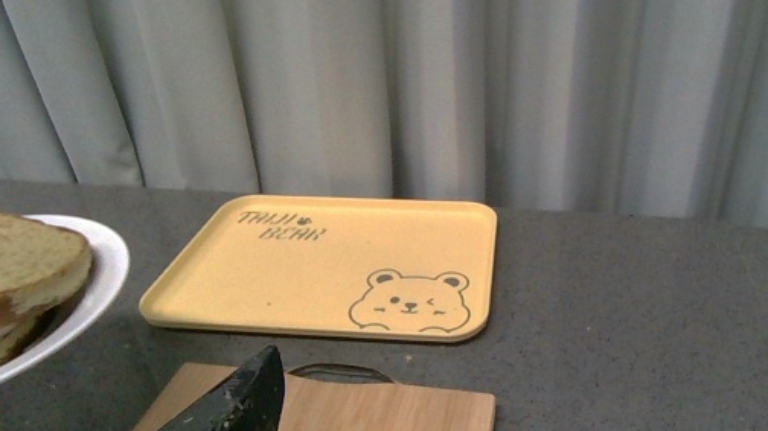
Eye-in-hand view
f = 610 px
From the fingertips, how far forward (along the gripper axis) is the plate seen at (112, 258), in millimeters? 239 mm.
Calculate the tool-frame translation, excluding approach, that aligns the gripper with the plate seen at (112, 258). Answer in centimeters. Left by 23.2 cm and down by 13.6 cm.
